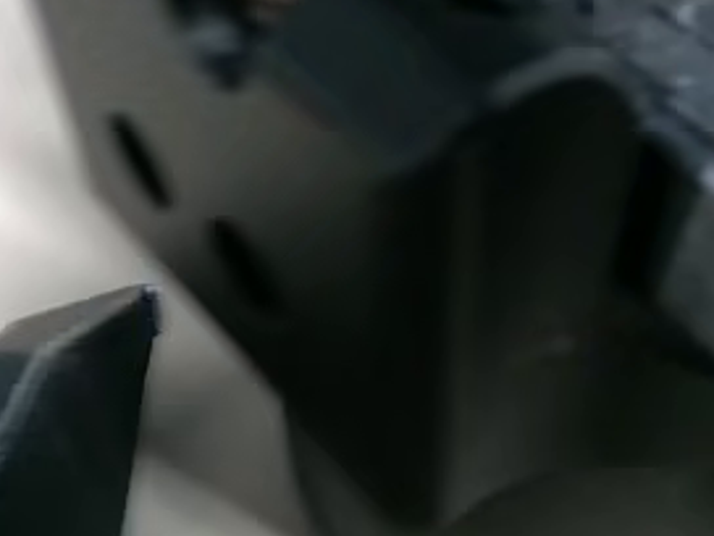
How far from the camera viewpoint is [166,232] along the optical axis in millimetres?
72

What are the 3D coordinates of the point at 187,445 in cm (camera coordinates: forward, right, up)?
(9.9, -1.6, -1.7)

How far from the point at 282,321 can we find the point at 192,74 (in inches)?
0.65

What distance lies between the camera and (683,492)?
7.2 centimetres

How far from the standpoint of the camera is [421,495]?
0.066m

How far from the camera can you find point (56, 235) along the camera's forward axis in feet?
0.372

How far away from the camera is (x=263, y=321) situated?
0.224 feet

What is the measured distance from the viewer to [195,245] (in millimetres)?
70

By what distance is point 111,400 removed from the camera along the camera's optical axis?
0.274 feet

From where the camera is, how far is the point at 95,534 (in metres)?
0.081

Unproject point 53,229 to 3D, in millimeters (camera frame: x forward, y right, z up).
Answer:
(114, -33, 4)

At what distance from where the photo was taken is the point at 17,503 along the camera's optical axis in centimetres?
6.9

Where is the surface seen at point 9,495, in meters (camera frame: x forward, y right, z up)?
(0.068, -0.022, -0.015)
